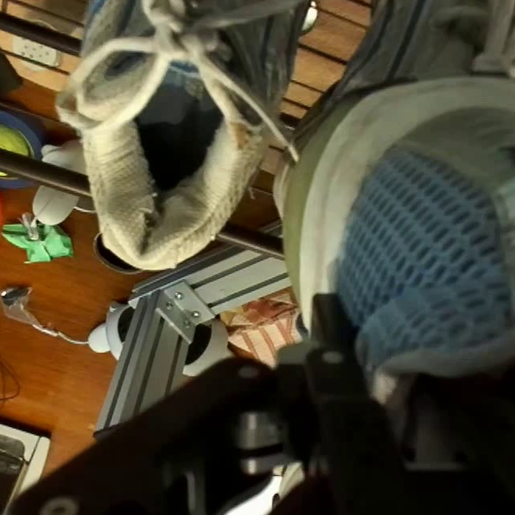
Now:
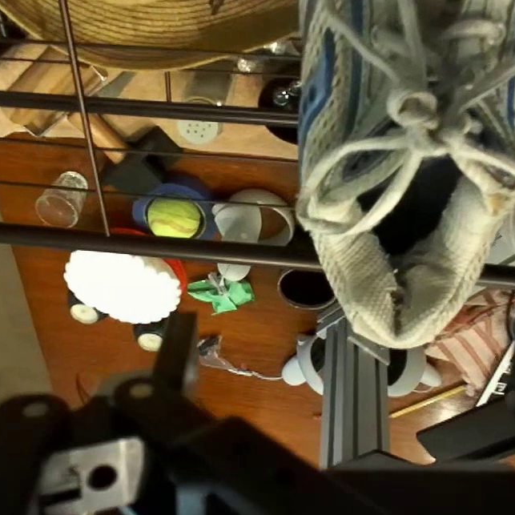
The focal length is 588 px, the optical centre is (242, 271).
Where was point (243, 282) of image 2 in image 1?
[61, 232]
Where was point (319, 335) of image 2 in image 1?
[131, 304]
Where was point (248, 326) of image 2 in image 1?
[61, 283]
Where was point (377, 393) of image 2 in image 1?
[172, 367]
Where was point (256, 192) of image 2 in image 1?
hidden
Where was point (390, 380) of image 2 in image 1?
[189, 358]
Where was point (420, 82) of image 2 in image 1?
out of view
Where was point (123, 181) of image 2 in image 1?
out of view
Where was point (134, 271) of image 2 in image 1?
out of view
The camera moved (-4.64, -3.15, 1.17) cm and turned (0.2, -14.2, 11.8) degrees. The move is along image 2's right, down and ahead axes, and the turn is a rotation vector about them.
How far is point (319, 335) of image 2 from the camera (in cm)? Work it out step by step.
Same point in image 1: (131, 304)
Lens distortion: small
Corrected for the turn = (131, 304) rotated by (-0.2, 14.2, -11.8) degrees = (286, 312)
Disparity in x = 286 - 319 = -33 px
Pixels from centre = 286 - 242 = 44 px
Depth = (focal length * move right - pixels from centre * move ahead) / disparity = (588 * (-4.64) - 44 * 1.17) / (-33) = (-2728.32 - 51.48) / (-33) = -2779.8 / (-33) = 84.2 cm
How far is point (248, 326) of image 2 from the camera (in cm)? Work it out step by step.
Same point in image 1: (61, 283)
Lens distortion: small
Corrected for the turn = (61, 283) rotated by (-0.2, 14.2, -11.8) degrees = (217, 305)
Disparity in x = 217 - 248 = -31 px
Pixels from centre = 217 - 242 = -25 px
Depth = (focal length * move right - pixels from centre * move ahead) / disparity = (588 * (-4.64) - (-25) * 1.17) / (-31) = (-2728.32 - (-29.25)) / (-31) = -2699.07 / (-31) = 87.1 cm
